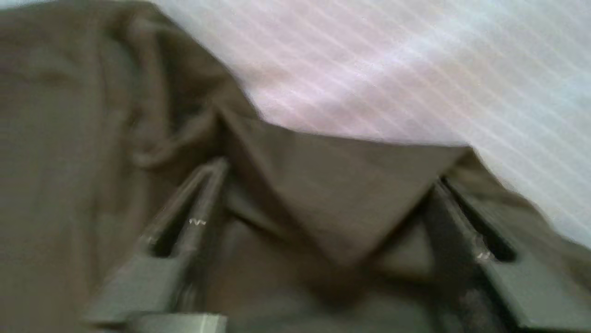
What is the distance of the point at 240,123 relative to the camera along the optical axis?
4.04 inches

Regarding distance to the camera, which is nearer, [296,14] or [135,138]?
[135,138]

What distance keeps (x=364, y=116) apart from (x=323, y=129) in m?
0.02

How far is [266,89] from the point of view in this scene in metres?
0.15

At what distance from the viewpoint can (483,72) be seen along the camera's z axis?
147 millimetres

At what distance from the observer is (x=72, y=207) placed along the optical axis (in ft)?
0.37

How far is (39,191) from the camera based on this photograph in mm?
115

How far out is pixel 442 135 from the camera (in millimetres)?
144

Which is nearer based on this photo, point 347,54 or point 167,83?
point 167,83

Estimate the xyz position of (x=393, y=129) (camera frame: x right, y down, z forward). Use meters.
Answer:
(0.048, -0.019, 0.145)

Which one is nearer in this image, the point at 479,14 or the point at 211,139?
the point at 211,139

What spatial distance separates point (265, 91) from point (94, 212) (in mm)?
92

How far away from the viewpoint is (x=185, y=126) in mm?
109

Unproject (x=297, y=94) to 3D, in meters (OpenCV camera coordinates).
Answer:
(0.001, -0.038, 0.151)

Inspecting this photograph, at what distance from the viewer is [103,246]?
11.2 cm

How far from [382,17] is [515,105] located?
7.9cm

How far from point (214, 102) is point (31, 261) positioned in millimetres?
92

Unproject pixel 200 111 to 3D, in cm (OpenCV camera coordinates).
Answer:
(-3.5, -2.1, 10.9)

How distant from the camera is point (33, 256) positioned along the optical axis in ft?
0.37
